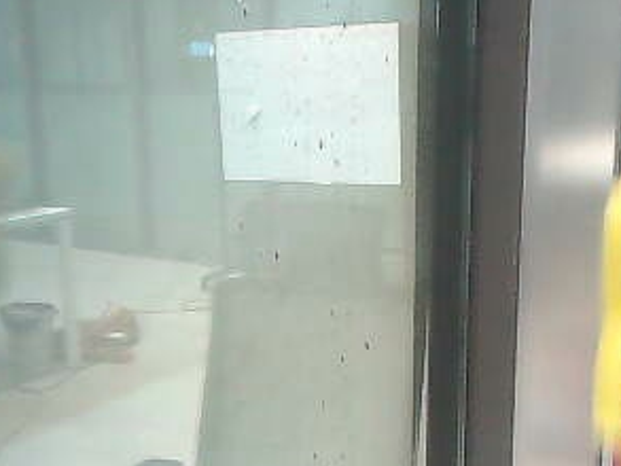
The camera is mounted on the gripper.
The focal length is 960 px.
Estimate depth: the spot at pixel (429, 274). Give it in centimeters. It's about 79.0 centimeters away.
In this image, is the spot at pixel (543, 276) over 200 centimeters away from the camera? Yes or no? no
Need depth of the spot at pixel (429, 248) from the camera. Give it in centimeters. Estimated at 78.5 centimeters.
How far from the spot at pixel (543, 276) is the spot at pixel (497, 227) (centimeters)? Roughly 6.7 centimeters in a straight line.
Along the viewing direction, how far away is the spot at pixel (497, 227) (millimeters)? 748 millimeters, roughly.
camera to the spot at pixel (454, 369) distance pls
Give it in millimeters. It's about 790 millimeters away.
